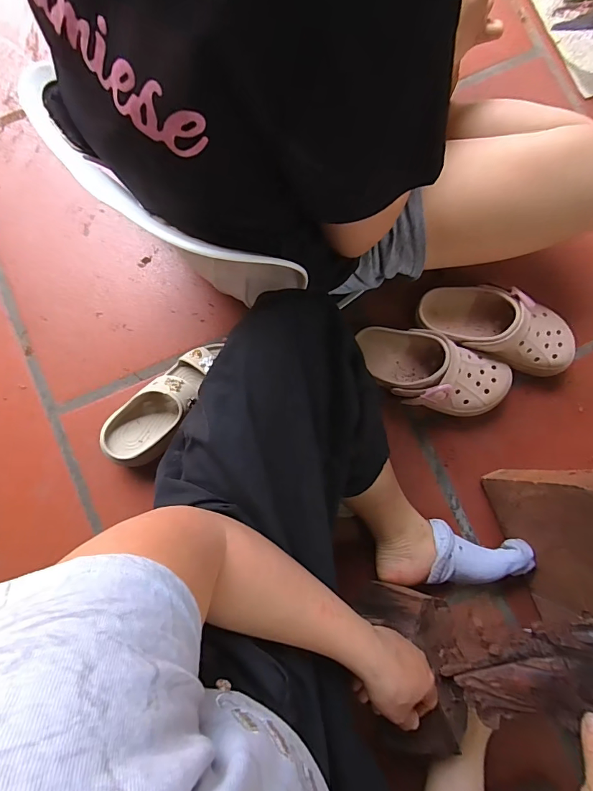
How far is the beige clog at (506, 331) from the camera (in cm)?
63.7
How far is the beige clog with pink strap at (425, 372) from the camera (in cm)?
63.1
